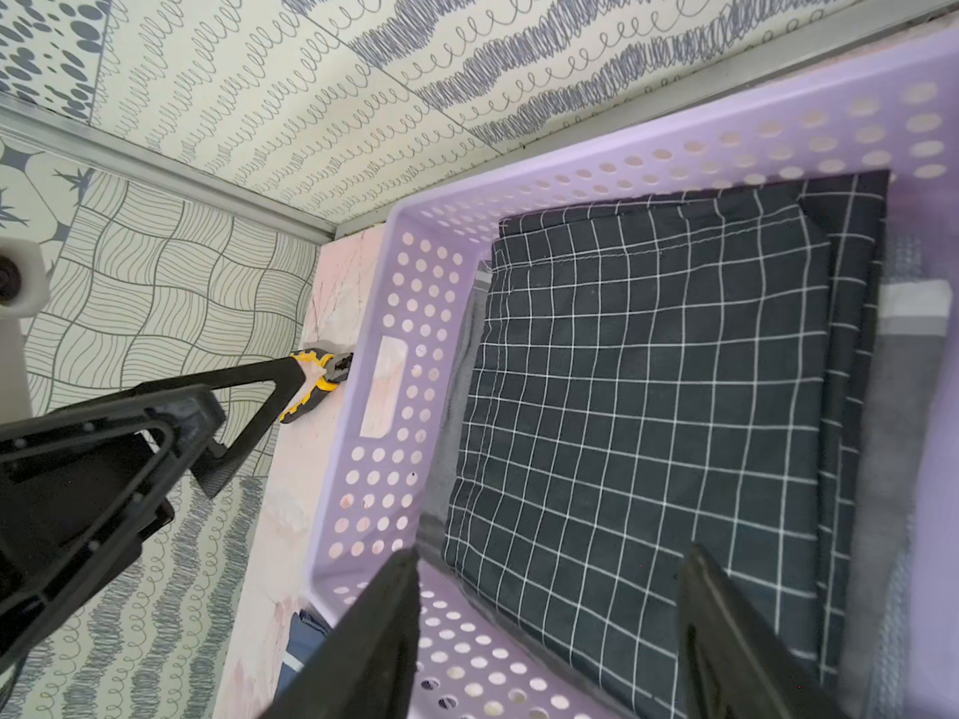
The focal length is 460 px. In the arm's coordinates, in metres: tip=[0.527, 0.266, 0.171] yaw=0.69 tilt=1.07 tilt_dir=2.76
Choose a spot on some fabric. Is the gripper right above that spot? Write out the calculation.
Fabric: pixel (650, 431)
Spot straight below the gripper: (742, 555)
Gap right in the picture ≈ -0.036 m
Gap up in the picture ≈ 0.048 m
Picture right, in the arm's axes = (cos(yaw), sin(yaw)) = (cos(0.69), sin(0.69)) = (0.771, 0.637)
Picture up, in the arm's axes = (-sin(yaw), cos(yaw)) = (-0.637, 0.771)
Move = gap right · picture right + gap up · picture up = -0.036 · (0.771, 0.637) + 0.048 · (-0.637, 0.771) = (-0.058, 0.014) m
Target = tip + move = (0.527, 0.266) + (-0.058, 0.014) = (0.469, 0.280) m
Distance to move = √((-0.058)² + 0.014²) = 0.060 m
Lined up (within 0.02 m)? 0.060 ≥ 0.02, so no
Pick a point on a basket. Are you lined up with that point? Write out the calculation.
Basket: pixel (956, 109)
Spot straight below the gripper: (742, 555)
Gap right in the picture ≈ 0.098 m
Gap up in the picture ≈ 0.122 m
Picture right, in the arm's axes = (cos(yaw), sin(yaw)) = (cos(0.69), sin(0.69)) = (0.771, 0.637)
Picture up, in the arm's axes = (-sin(yaw), cos(yaw)) = (-0.637, 0.771)
Move = gap right · picture right + gap up · picture up = 0.098 · (0.771, 0.637) + 0.122 · (-0.637, 0.771) = (-0.002, 0.156) m
Target = tip + move = (0.527, 0.266) + (-0.002, 0.156) = (0.525, 0.422) m
Distance to move = √((-0.002)² + 0.156²) = 0.156 m
Lined up (within 0.02 m)? 0.156 ≥ 0.02, so no
